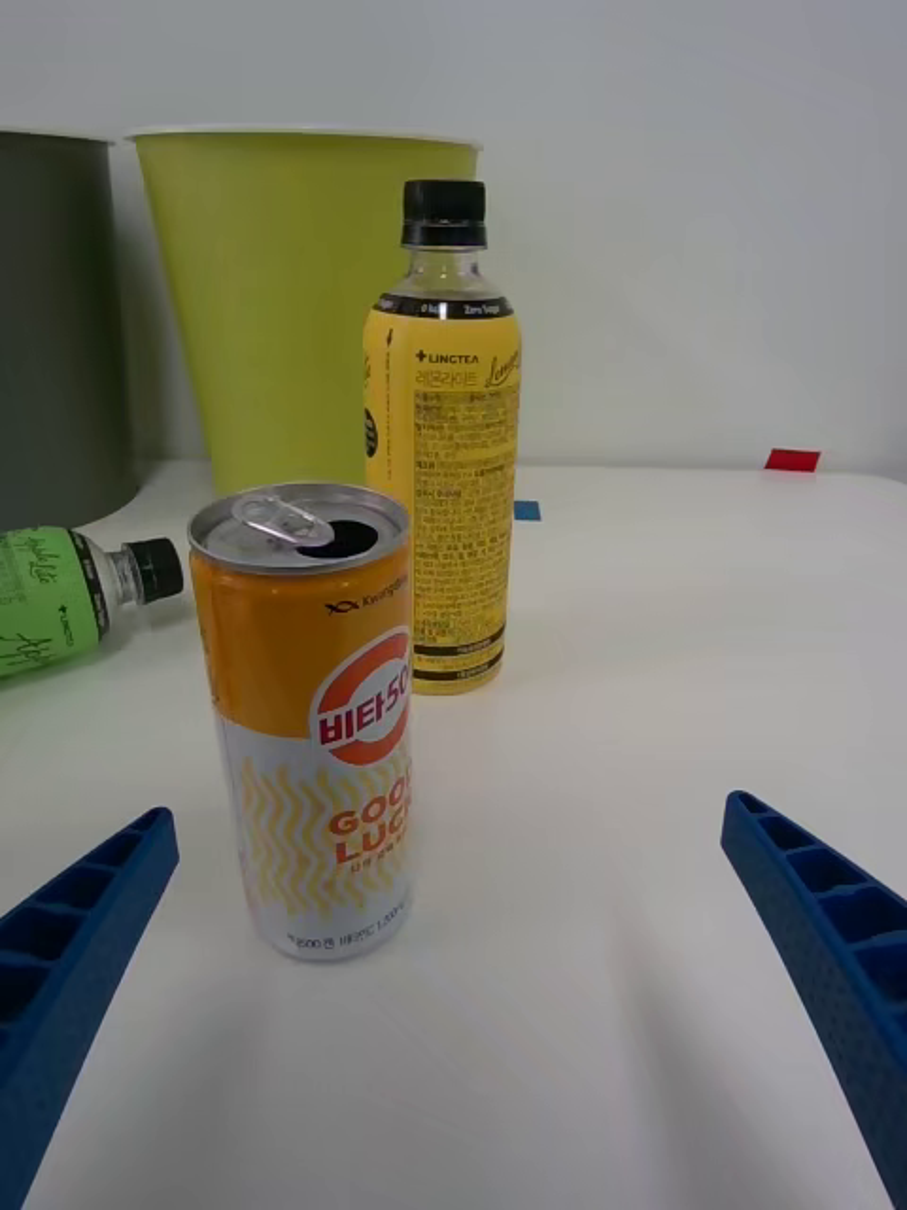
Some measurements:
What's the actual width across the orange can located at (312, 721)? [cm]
4.7
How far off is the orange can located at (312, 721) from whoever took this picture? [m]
0.174
